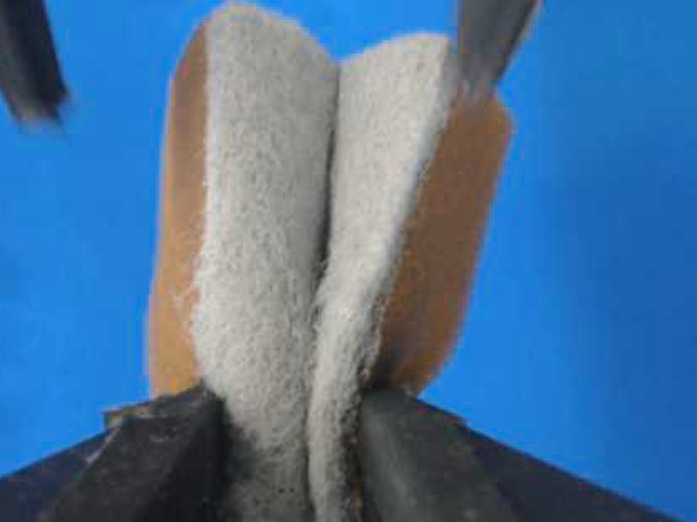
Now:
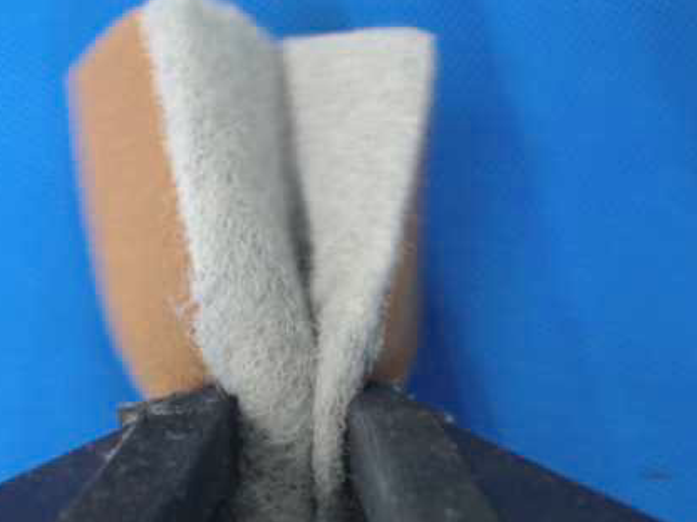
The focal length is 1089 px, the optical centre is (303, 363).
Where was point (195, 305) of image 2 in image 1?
moved
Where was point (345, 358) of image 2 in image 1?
moved
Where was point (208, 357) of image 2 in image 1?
moved
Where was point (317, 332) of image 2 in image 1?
moved
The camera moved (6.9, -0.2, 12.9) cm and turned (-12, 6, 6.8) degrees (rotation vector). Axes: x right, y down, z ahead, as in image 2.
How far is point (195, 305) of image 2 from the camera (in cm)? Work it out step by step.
Same point in image 1: it moved, so can't triangulate
Estimated depth ≈ 14.2 cm
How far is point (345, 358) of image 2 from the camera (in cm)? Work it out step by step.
Same point in image 1: it moved, so can't triangulate
Estimated depth ≈ 13.9 cm
